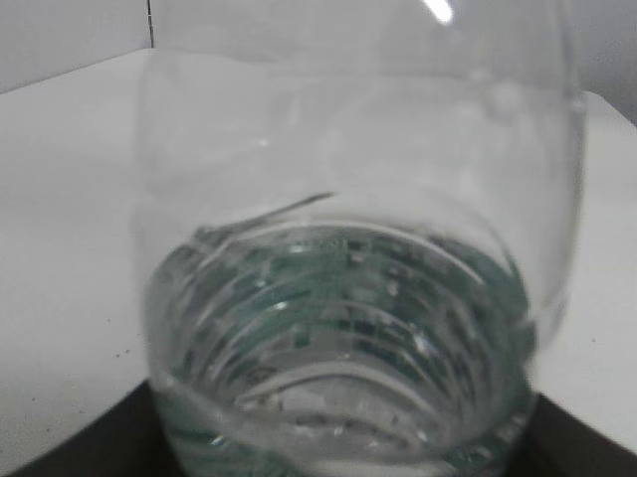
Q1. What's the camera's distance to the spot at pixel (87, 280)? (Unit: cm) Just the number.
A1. 23.1

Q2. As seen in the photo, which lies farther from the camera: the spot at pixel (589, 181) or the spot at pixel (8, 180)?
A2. spot at pixel (589, 181)

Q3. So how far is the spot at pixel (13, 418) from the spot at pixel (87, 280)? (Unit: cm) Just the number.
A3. 7.8

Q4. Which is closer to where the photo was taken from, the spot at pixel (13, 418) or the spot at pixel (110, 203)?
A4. spot at pixel (13, 418)

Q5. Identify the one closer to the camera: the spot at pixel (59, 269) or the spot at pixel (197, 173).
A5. spot at pixel (59, 269)

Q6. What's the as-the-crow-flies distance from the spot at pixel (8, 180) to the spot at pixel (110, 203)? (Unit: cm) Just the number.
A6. 7.0

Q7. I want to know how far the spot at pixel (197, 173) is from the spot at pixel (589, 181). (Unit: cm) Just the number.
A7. 28.4

